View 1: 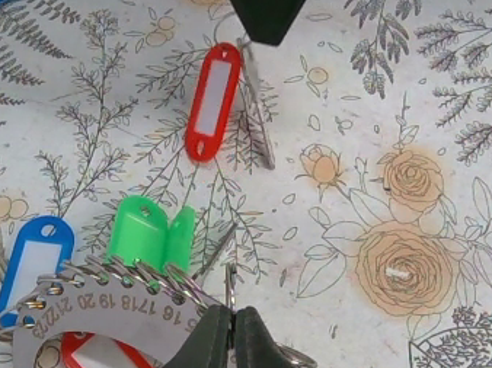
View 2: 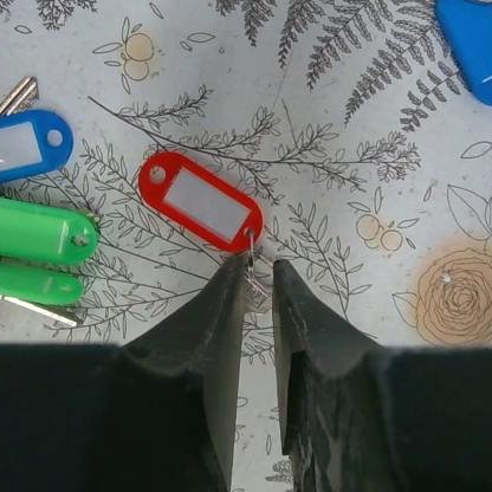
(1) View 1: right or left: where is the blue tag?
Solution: Left
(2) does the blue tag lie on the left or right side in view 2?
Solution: Right
